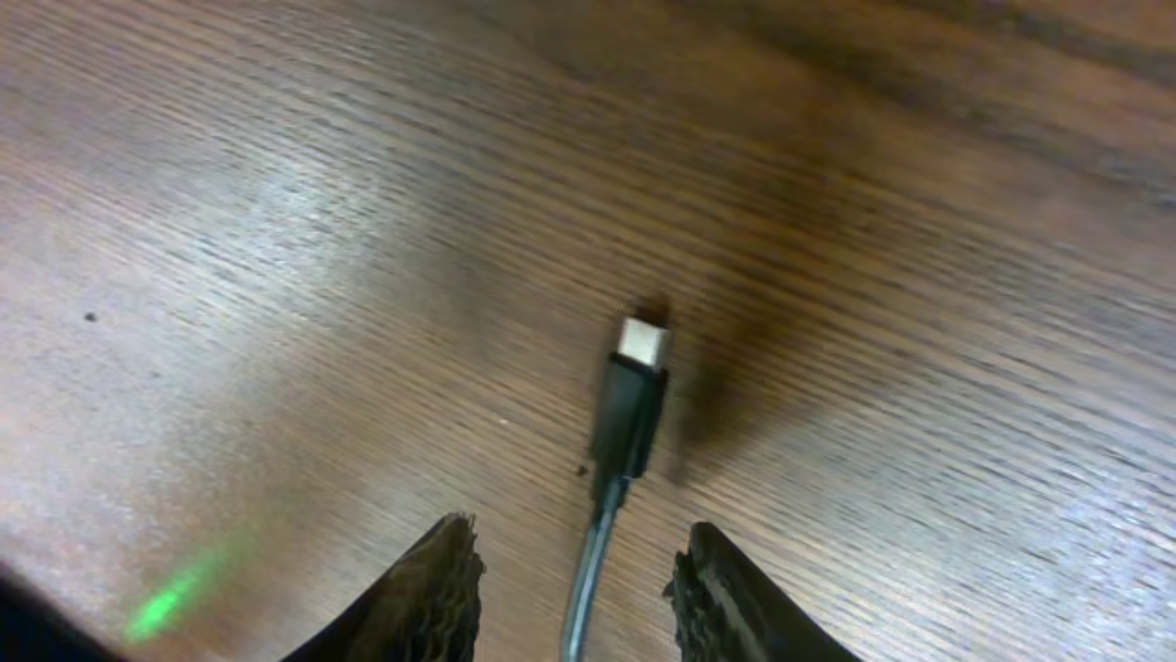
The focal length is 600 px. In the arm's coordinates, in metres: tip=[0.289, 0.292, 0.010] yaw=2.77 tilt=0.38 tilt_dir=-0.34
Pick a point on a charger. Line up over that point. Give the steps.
Charger: pixel (625, 414)
Going straight down, the gripper lands at: (614, 487)
Offset right in the image ≈ 0.002 m
Offset up in the image ≈ 0.017 m
Image right, in the arm's axes = (cos(yaw), sin(yaw)) = (cos(2.77), sin(2.77)) = (-0.932, 0.363)
Image up, in the arm's axes = (-sin(yaw), cos(yaw)) = (-0.363, -0.932)
Move = offset right × image right + offset up × image up = 0.002 × (-0.932, 0.363) + 0.017 × (-0.363, -0.932) = (-0.008, -0.015) m
New position = tip + move = (0.289, 0.292) + (-0.008, -0.015) = (0.281, 0.277) m
Length of the move = √((-0.008)² + (-0.015)²) = 0.017 m
Lined up before moving (within 0.02 m)? 0.017 < 0.02, so yes
